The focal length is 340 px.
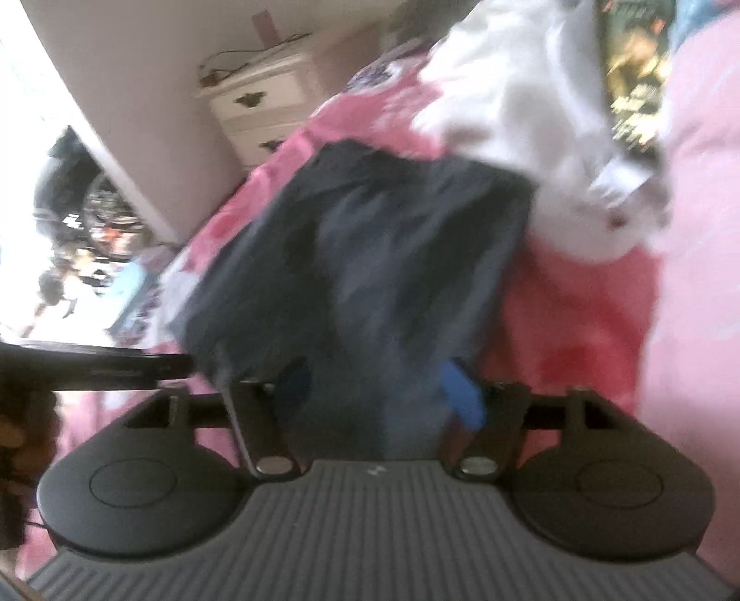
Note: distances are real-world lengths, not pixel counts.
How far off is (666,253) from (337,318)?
9.99 inches

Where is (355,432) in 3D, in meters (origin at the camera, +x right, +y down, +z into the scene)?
(-0.016, 0.087, 0.207)

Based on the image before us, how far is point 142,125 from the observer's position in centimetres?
89.1

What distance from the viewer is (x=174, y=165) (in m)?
1.064

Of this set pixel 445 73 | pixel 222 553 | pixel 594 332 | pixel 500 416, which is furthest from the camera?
pixel 445 73

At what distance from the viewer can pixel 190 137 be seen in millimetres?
1068

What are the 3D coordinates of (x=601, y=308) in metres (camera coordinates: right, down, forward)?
(0.152, 0.009, 0.203)

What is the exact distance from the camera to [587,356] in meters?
0.192

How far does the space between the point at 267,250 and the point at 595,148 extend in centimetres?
27.8

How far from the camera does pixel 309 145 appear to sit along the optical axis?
1.541 ft

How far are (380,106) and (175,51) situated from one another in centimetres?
98.7

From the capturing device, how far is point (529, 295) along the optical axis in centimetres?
22.8

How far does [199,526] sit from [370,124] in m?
0.526

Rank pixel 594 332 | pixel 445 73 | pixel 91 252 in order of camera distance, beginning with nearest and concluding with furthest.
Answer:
pixel 594 332 → pixel 445 73 → pixel 91 252

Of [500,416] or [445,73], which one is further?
[445,73]

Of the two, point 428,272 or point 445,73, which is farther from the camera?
point 445,73

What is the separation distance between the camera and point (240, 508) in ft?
0.151

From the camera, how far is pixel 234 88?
2.724 feet

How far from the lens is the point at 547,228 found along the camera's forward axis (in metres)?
0.252

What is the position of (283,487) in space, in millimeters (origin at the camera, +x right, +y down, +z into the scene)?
(-17, 34, 53)

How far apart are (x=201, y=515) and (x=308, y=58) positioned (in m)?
0.910

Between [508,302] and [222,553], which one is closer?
[222,553]

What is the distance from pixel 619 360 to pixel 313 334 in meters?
0.214
